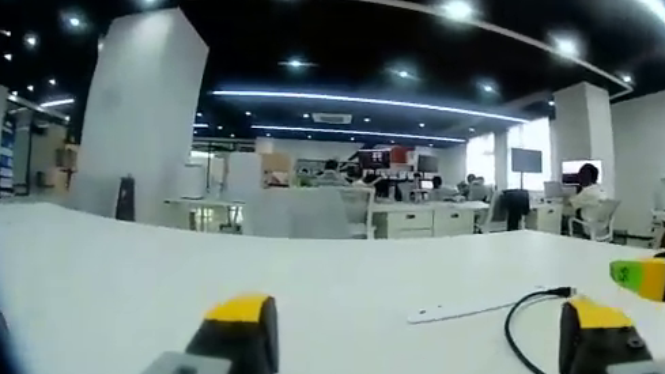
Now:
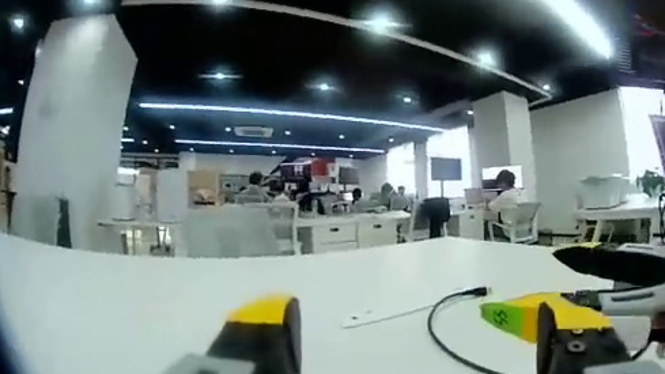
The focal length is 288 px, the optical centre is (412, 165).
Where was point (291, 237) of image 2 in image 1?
[365, 221]
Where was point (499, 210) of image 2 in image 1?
[580, 206]
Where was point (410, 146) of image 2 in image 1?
[490, 136]
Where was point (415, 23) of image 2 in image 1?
[490, 10]
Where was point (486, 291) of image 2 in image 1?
[569, 292]
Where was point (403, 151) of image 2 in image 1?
[483, 141]
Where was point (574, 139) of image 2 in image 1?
[653, 135]
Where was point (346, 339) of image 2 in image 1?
[407, 336]
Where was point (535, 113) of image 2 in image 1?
[616, 106]
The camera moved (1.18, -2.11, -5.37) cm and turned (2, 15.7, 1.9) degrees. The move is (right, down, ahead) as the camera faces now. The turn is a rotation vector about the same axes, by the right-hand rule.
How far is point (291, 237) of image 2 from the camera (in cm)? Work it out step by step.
In image 1: (365, 221)
Lens distortion: too large to triangulate
Depth ≈ 216.7 cm
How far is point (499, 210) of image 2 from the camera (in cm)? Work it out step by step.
In image 1: (580, 206)
Lens distortion: too large to triangulate
Depth ≈ 353.8 cm
